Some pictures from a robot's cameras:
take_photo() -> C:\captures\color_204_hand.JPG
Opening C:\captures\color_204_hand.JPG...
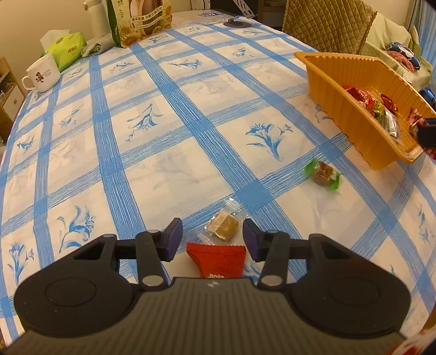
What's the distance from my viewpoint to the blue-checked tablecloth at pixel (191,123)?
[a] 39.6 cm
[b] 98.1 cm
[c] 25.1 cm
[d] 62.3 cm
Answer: [c]
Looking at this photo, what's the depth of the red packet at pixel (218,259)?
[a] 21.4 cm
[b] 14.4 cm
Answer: [b]
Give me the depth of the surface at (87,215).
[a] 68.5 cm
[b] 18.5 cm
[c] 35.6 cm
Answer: [b]
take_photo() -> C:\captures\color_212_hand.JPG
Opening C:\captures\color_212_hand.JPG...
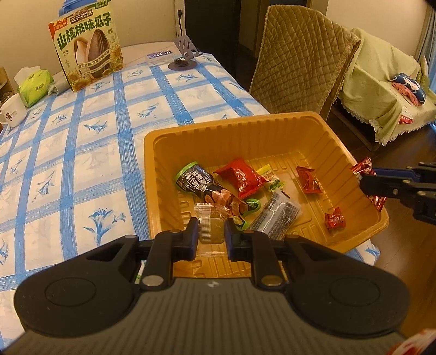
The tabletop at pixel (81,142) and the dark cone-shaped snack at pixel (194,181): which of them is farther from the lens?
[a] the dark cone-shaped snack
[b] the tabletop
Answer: [b]
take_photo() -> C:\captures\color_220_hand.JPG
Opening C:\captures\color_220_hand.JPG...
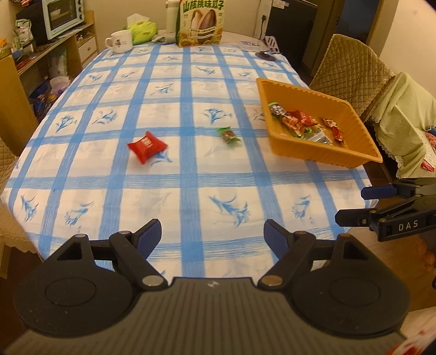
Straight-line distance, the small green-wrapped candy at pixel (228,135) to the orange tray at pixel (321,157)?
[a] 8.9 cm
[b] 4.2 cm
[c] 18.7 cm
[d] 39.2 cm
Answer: [c]
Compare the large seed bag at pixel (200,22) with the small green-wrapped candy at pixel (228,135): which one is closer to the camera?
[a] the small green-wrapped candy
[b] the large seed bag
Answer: [a]
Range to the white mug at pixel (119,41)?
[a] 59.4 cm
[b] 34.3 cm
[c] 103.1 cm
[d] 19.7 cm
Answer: [a]
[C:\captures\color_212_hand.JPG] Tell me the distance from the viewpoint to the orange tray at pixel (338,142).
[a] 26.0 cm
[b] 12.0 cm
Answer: [a]
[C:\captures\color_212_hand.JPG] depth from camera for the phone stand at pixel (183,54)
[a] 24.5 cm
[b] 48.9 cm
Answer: [b]
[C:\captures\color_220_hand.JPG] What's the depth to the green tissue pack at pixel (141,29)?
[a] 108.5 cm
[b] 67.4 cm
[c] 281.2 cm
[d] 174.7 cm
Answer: [b]
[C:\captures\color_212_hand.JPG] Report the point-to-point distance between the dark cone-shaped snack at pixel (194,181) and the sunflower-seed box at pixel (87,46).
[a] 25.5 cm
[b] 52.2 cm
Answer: [b]
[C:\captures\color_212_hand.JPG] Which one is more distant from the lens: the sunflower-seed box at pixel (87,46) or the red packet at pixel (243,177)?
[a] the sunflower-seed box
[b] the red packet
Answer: [a]
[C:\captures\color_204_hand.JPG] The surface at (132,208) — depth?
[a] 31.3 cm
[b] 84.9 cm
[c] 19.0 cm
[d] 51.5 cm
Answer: [c]
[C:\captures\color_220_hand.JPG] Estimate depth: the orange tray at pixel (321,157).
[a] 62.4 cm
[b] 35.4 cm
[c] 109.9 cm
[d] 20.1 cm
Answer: [b]
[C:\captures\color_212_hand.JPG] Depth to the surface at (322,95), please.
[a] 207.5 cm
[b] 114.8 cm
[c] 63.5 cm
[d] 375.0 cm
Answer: [c]
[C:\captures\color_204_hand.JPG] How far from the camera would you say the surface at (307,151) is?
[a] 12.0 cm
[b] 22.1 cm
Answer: [b]
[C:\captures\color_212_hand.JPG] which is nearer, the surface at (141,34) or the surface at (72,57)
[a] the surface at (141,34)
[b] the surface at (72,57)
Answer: [b]
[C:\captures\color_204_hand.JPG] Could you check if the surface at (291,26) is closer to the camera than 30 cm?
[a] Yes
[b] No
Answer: [b]
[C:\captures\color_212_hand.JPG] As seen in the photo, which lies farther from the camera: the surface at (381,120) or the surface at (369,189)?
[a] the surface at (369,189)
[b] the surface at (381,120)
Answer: [b]
